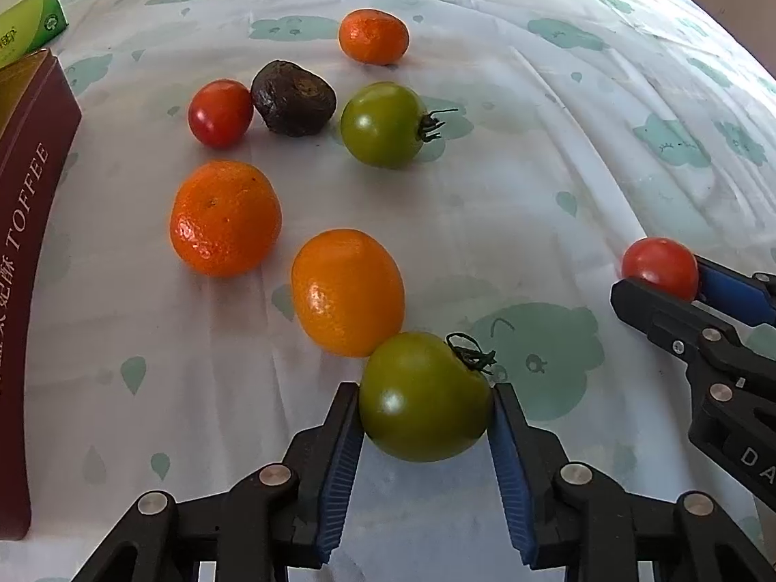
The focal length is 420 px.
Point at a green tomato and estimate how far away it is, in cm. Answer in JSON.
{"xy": [423, 404], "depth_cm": 10.1}
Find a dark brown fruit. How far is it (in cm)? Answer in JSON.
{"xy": [294, 102], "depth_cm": 15.9}
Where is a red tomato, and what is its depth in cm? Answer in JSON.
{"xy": [662, 262], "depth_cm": 14.4}
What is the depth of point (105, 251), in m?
0.138
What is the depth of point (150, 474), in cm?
10.6
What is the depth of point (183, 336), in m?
0.129
